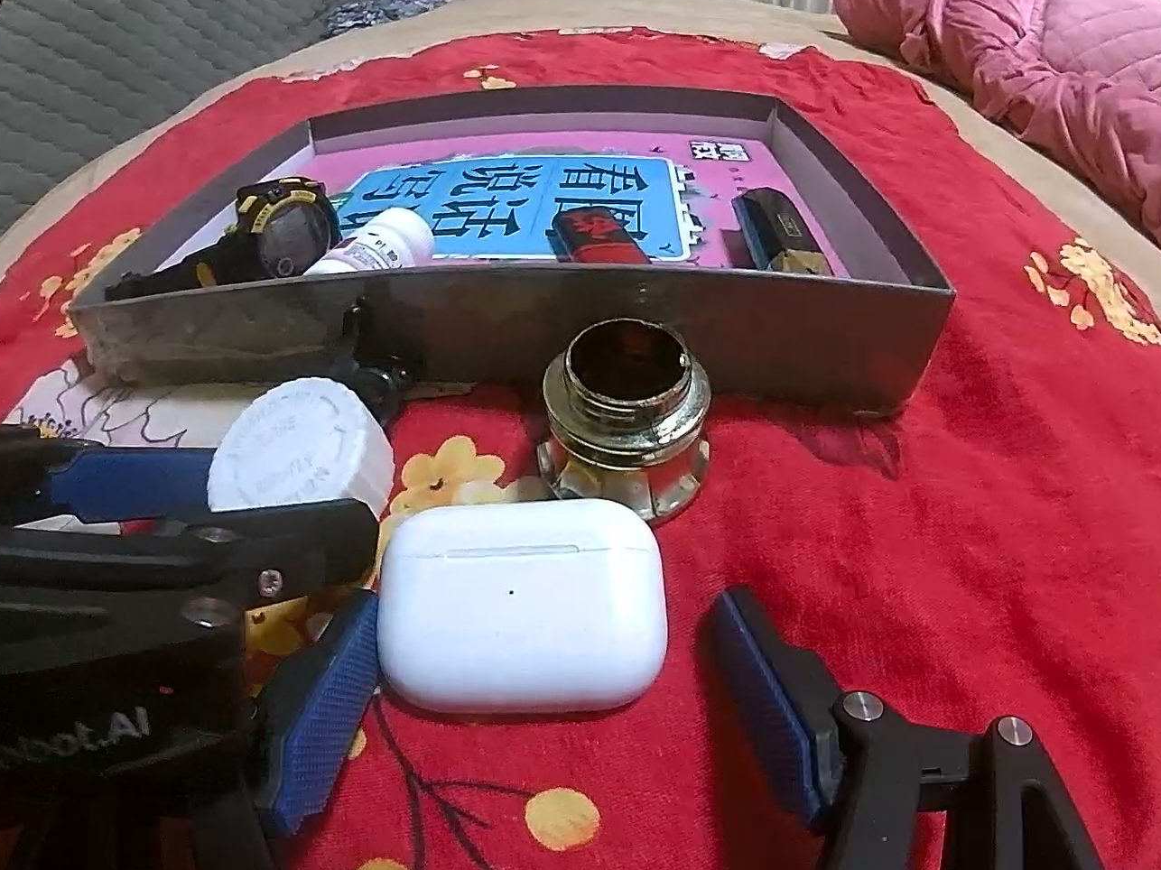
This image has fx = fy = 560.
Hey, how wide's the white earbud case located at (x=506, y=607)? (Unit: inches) 2.2 in.
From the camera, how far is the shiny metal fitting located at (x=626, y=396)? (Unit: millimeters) 116 mm.
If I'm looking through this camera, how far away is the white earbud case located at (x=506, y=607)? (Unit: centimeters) 10.1 cm.
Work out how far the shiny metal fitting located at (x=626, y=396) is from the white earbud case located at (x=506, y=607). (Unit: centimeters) 4.9 cm.
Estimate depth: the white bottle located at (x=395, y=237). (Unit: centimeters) 16.0 cm.
